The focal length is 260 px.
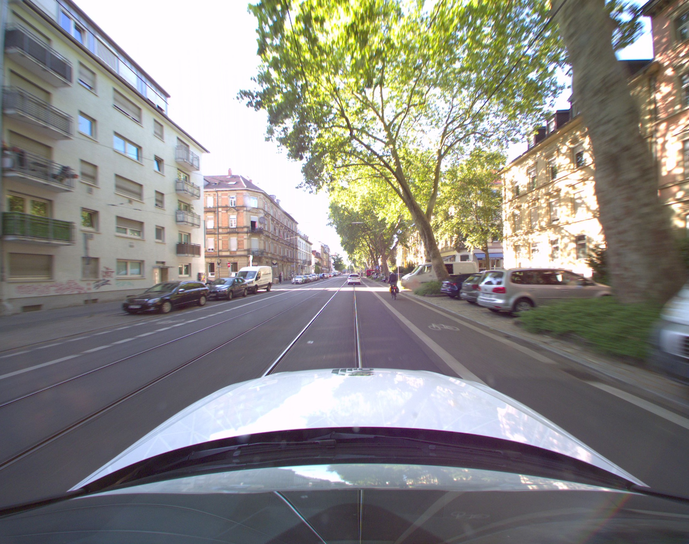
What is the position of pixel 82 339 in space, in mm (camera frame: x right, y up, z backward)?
(-7401, -1905, -7159)

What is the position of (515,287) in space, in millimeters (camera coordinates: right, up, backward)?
(5384, -551, -8337)

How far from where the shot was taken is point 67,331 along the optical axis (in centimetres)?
823

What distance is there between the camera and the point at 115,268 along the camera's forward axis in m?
16.4

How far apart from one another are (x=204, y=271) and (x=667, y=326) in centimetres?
2948

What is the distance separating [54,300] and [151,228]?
783 cm

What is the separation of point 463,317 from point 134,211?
71.0 ft

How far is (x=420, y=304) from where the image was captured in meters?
13.4

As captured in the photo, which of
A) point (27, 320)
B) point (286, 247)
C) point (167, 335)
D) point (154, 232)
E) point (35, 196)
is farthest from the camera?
point (286, 247)

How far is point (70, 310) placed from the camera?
12689mm

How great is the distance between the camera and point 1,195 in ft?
36.0

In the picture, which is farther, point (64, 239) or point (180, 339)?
point (64, 239)

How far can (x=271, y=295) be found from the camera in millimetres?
20289

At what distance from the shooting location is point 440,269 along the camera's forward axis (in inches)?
684

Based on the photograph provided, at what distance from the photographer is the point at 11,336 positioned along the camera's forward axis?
761cm

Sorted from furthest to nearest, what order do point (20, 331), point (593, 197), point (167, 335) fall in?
point (20, 331)
point (167, 335)
point (593, 197)

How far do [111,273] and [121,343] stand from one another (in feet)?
44.0

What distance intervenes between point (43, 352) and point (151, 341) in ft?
7.21

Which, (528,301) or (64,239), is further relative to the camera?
(64,239)

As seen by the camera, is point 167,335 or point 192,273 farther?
point 192,273

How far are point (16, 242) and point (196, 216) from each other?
41.9 ft

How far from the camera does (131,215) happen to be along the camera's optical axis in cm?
1760

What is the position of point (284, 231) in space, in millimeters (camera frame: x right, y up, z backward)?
(-14364, 8392, -56593)
